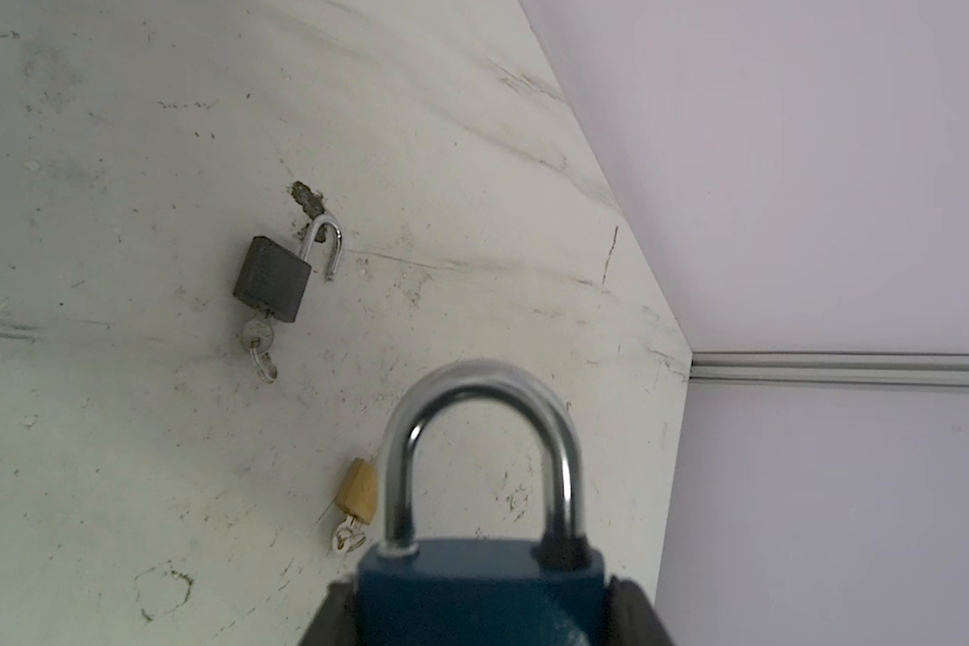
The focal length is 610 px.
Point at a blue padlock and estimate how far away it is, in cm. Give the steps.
Pixel: (481, 616)
Edge pixels: (357, 592), (605, 592)
Apparent size = 605 − 357 = 248 px
Physical size ≈ 3.5 cm
Distance = focal length × physical size ÷ apparent size = 610 × 3.5 ÷ 248 = 8.6 cm
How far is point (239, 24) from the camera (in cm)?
28.7
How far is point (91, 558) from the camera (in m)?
0.224
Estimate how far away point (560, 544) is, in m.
0.090
